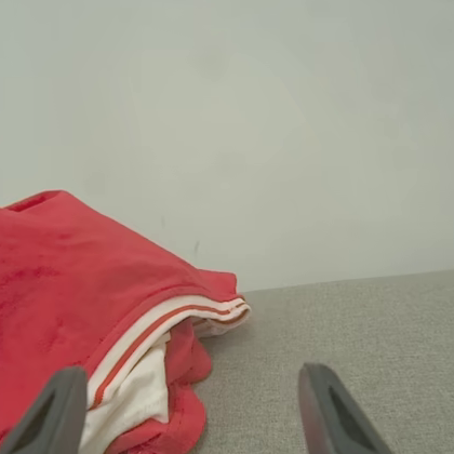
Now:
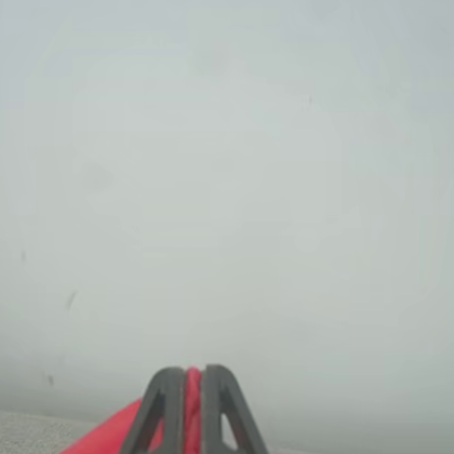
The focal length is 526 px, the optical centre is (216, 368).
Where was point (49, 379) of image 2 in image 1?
hidden
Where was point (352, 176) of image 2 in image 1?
[342, 116]
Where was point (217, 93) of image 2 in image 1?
[253, 84]
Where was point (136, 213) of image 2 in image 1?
[213, 172]
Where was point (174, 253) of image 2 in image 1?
[240, 194]
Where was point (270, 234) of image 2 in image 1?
[299, 166]
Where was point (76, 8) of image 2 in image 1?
[166, 55]
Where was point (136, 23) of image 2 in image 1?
[201, 55]
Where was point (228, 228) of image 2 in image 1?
[272, 168]
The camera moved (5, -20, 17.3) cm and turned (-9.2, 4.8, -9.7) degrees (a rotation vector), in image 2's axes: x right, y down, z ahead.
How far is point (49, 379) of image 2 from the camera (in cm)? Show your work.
In image 1: hidden, so can't triangulate
Depth by eye ≈ 46.9 cm
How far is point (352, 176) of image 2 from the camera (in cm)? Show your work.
In image 1: (342, 116)
Lens distortion: small
With the camera's turn undone = (342, 116) rotated by (9.2, -4.8, 9.7) degrees = (356, 34)
Parallax in y = 34 - 176 = -142 px
Pixels from centre = 34 - 368 = -334 px
Depth = (focal length · move down - pixels from centre · move ahead) / parallax = (526 · (-20) - (-334) · 17.3) / (-142) = (-10520 - (-5778.2)) / (-142) = -4741.8 / (-142) = 33.4 cm
